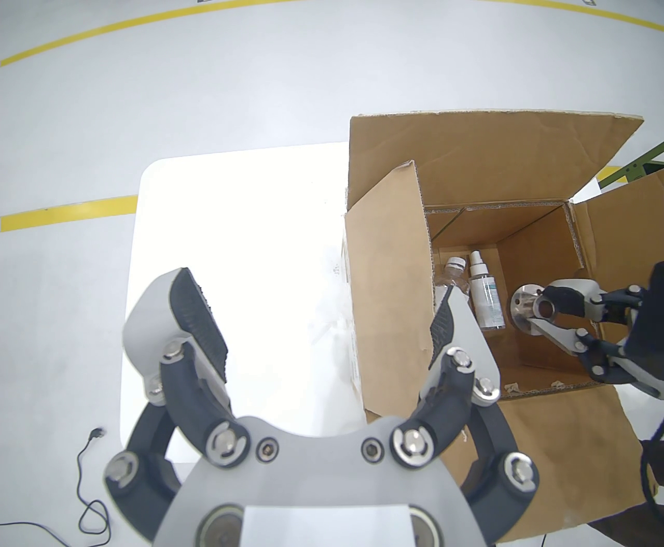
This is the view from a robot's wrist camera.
depth at the spray near (484, 293) (metres) = 0.410
sensor-to-point (218, 164) distance (metres) = 0.515
depth of the box near (388, 269) (metres) = 0.232
